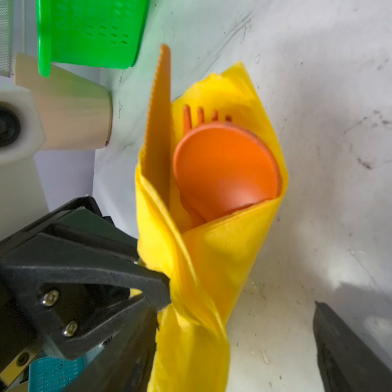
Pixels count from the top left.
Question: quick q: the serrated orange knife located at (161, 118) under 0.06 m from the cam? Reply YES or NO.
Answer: NO

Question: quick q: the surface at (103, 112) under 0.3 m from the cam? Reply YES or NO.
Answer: NO

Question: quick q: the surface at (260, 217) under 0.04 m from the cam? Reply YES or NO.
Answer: NO

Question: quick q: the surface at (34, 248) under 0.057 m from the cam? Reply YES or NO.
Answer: NO

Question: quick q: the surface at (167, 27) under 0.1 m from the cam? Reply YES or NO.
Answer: NO

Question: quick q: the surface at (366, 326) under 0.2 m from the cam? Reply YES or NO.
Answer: YES

